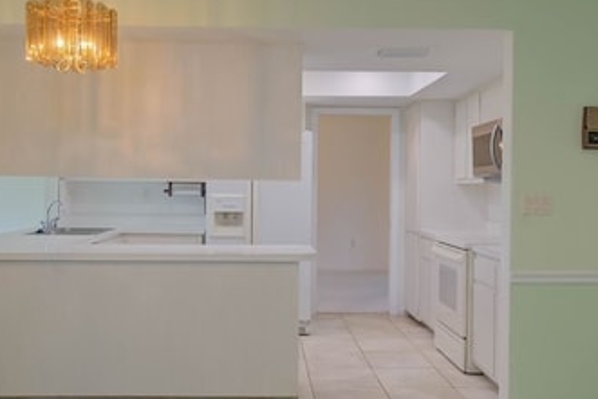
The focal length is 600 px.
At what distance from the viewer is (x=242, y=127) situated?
3.39m

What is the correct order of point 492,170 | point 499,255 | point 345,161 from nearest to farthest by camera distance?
1. point 499,255
2. point 492,170
3. point 345,161

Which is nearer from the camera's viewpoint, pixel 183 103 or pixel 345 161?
pixel 183 103

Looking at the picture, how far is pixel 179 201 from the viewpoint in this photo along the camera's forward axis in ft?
18.9

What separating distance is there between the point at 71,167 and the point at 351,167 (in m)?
5.99

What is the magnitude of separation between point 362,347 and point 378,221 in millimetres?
4310

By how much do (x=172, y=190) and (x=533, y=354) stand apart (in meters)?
3.59

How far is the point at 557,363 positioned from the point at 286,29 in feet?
7.36

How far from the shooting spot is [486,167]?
437cm

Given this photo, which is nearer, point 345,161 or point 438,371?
point 438,371

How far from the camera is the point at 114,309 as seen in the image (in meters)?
3.36

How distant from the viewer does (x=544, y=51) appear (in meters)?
3.14

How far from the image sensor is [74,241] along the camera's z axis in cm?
425

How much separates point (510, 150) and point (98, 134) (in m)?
2.23

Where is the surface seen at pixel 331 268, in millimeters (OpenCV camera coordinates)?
(465, 988, 8841)

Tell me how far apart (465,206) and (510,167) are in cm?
236

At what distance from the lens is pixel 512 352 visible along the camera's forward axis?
127 inches

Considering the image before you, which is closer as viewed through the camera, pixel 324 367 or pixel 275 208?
pixel 324 367

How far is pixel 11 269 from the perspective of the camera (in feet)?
10.8

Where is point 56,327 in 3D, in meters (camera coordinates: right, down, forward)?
(-1.35, 0.71, 3.35)

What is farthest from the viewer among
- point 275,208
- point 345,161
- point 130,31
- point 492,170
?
point 345,161

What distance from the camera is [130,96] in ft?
10.9

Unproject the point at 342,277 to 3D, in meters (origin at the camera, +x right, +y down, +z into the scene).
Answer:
(0.59, 1.05, 8.34)
